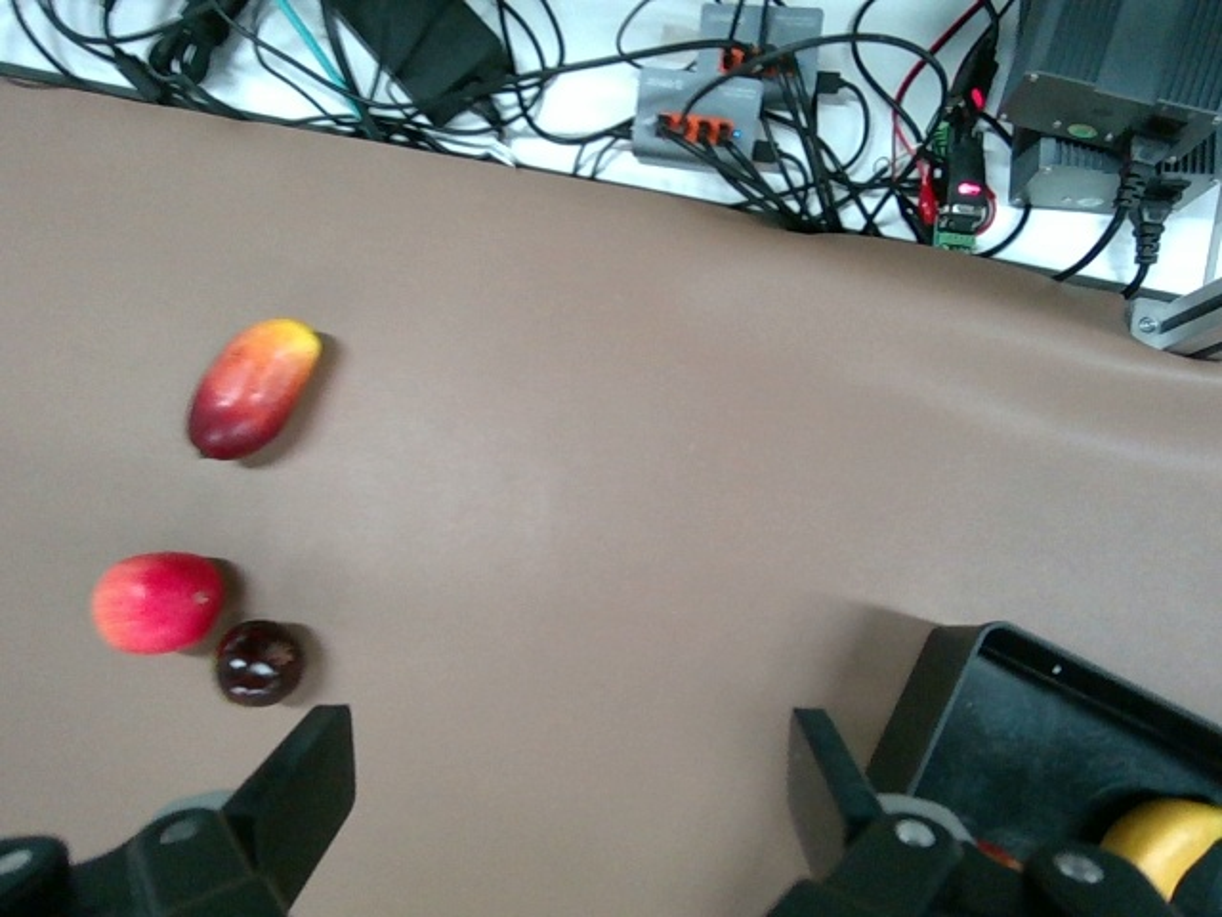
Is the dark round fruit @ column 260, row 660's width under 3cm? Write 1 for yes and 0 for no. 0
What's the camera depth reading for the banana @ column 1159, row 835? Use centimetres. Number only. 46.5
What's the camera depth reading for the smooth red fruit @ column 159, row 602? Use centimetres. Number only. 50.7
